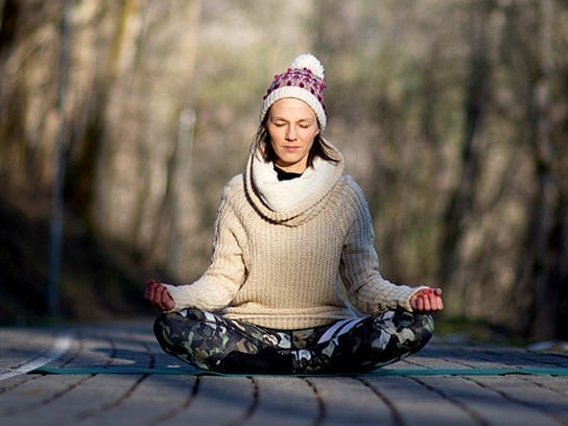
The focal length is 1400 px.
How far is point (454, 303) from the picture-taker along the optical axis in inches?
1676

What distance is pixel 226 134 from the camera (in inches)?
2409

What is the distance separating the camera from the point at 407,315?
24.1ft

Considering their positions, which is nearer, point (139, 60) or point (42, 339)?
point (42, 339)

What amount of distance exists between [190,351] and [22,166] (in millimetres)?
27314

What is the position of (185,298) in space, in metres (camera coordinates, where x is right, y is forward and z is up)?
(-0.52, 7.38, -0.45)

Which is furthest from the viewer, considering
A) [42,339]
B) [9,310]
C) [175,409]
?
[9,310]

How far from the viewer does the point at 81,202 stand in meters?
34.6

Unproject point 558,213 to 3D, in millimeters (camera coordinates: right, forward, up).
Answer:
(5521, 28071, -11)

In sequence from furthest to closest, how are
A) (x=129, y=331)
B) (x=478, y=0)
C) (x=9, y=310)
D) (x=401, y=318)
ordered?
(x=478, y=0)
(x=9, y=310)
(x=129, y=331)
(x=401, y=318)

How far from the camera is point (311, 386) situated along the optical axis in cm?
699

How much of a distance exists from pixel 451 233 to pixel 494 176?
1114 centimetres

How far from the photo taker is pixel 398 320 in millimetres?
7340

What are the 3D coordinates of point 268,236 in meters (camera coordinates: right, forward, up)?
(-0.08, 7.73, -0.13)

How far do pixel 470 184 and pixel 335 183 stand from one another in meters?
30.2

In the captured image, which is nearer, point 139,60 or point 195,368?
point 195,368

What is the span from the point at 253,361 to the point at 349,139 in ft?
128

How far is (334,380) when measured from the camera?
7364 mm

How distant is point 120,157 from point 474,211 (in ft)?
39.5

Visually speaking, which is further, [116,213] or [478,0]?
[116,213]

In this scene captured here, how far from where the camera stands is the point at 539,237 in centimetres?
2727

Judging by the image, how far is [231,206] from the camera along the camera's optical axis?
789 centimetres

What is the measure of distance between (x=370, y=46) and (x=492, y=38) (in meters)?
9.60
